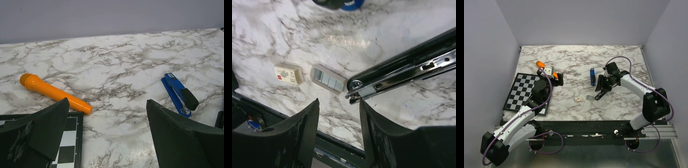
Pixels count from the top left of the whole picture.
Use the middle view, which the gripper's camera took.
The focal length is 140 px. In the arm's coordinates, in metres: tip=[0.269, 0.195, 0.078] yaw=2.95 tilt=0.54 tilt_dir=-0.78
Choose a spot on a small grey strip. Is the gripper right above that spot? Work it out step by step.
Small grey strip: at (328, 80)
Going straight down, the gripper lands at: (359, 77)
Error right in the picture ≈ -0.051 m
Error up in the picture ≈ -0.017 m
Picture right, in the arm's axes = (cos(yaw), sin(yaw)) = (cos(2.95), sin(2.95)) = (-0.982, 0.190)
Picture up, in the arm's axes = (-sin(yaw), cos(yaw)) = (-0.190, -0.982)
Move = error right × picture right + error up × picture up = -0.051 × (-0.982, 0.190) + (-0.017) × (-0.190, -0.982) = (0.053, 0.007) m
Goal = tip + move = (0.269, 0.195) + (0.053, 0.007) = (0.322, 0.202) m
Distance to move = √(0.053² + 0.007²) = 0.053 m
Lined up (within 0.02 m)? 0.053 ≥ 0.02, so no
